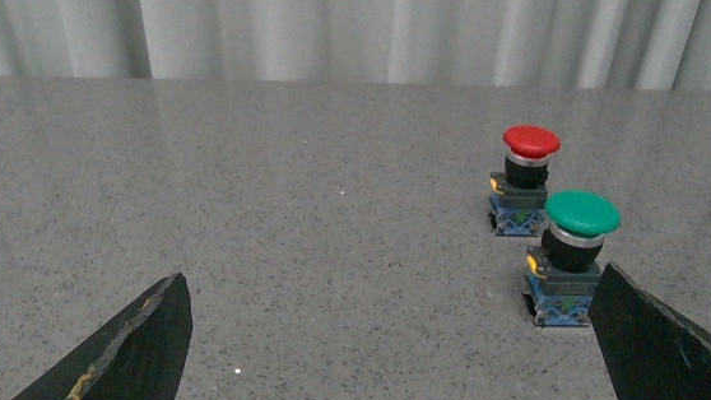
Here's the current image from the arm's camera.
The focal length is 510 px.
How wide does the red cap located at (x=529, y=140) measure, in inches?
1.4 in
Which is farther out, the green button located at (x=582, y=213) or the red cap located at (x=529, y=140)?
The red cap
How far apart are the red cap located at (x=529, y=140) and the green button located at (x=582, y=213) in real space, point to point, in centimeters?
9.1 cm
